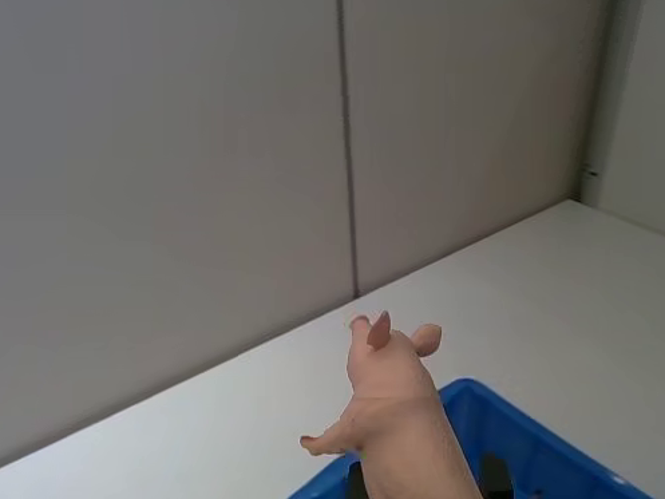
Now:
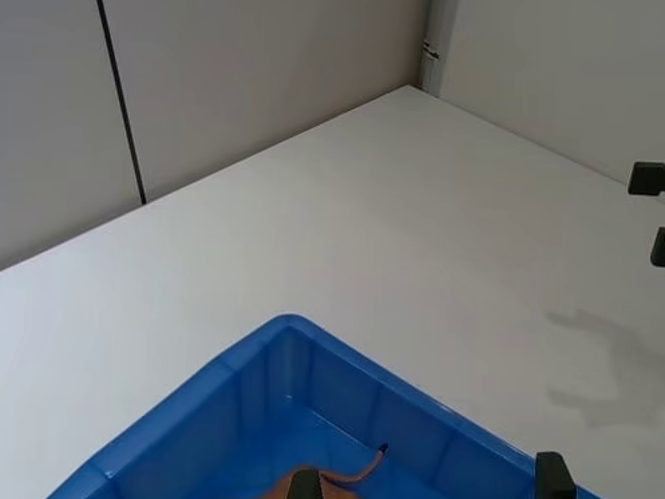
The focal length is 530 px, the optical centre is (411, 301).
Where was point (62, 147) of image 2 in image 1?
[311, 257]
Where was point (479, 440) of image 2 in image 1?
[619, 488]
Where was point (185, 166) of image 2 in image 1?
[387, 269]
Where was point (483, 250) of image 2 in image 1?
[636, 342]
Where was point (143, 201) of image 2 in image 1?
[356, 294]
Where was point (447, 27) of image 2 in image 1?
[605, 150]
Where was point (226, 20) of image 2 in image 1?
[426, 163]
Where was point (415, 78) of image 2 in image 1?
[575, 193]
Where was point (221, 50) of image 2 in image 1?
[420, 184]
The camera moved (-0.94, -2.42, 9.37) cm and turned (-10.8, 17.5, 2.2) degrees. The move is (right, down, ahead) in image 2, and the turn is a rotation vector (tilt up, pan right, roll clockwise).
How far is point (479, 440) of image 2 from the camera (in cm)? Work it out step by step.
In image 1: (619, 488)
Lens distortion: small
Without the rotation = (619, 488) rotated by (10.8, -17.5, -2.2) degrees = (446, 368)
Shift in y = 368 - 440 = -72 px
Pixels from centre = 368 - 301 = 67 px
Depth = (focal length * move down - pixels from centre * move ahead) / shift = (530 * (-2.42) - 67 * 9.37) / (-72) = (-1282.6 - 627.79) / (-72) = -1910.39 / (-72) = 26.5 cm
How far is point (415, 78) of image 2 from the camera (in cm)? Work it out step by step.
In image 1: (575, 193)
Lens distortion: small
Without the rotation = (575, 193) rotated by (10.8, -17.5, -2.2) degrees = (406, 87)
Shift in x = 406 - 415 = -9 px, too small to triangulate
Depth by eye ≈ 75.8 cm
